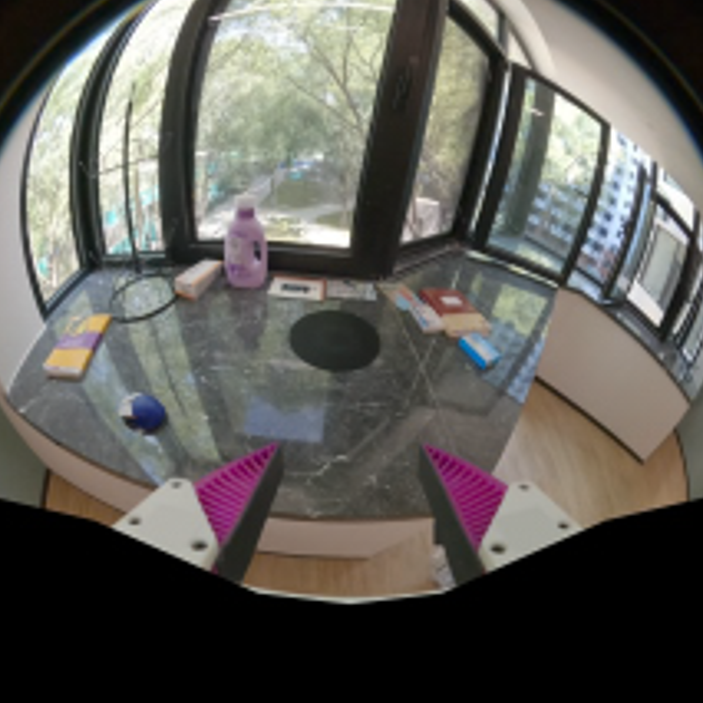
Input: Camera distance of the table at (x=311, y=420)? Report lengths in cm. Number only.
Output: 50.8
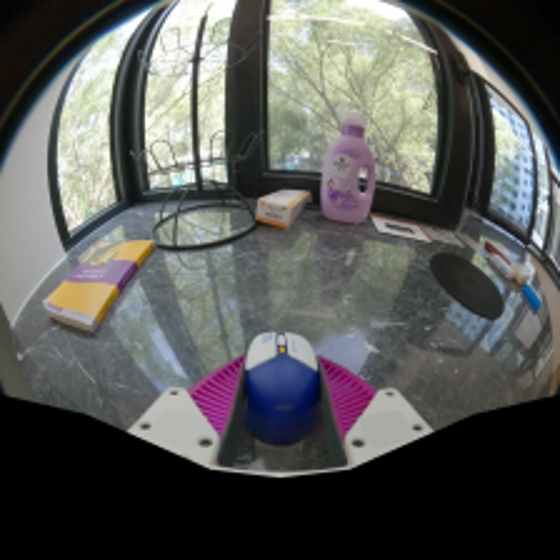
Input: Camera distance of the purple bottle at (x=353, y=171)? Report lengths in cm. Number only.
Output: 42.3
